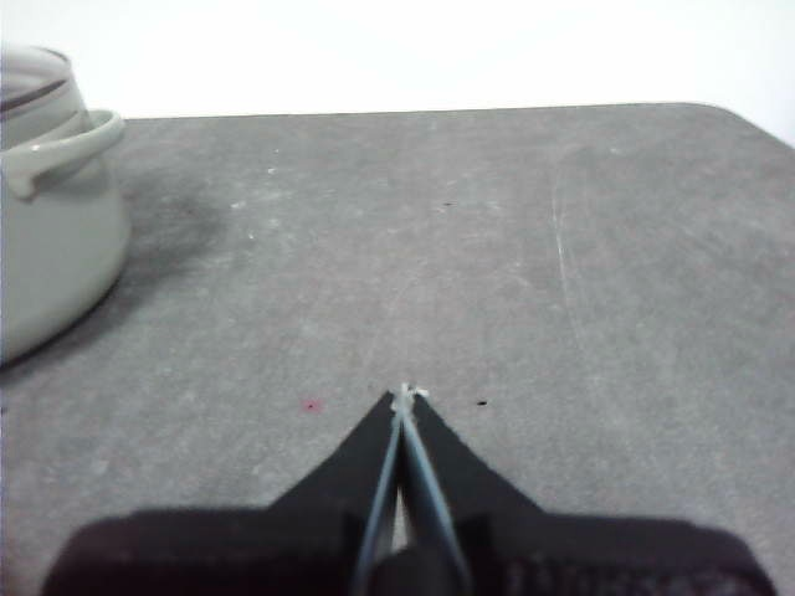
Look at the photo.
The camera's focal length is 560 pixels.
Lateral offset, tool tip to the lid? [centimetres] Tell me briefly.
I'd say 25 cm left.
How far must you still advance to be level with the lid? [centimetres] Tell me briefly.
29 cm along the approach axis.
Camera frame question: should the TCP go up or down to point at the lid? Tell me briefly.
In the picture, up.
